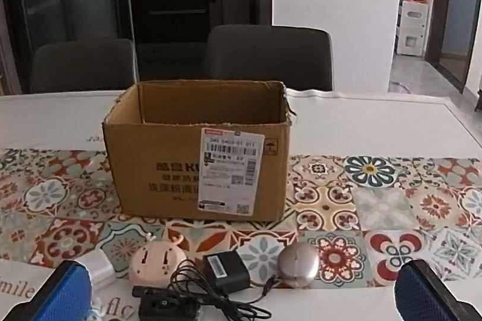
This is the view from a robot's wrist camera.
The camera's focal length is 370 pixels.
Answer with the object that is smaller in real life, the cardboard box located at (x=155, y=127) or the silver mouse.
=> silver mouse
The direction from the silver mouse to the cardboard box located at (x=155, y=127) in the image: down or up?
=> up
Compared to the silver mouse, does the cardboard box located at (x=155, y=127) lie to the left or the right in this wrist-camera image?
=> left
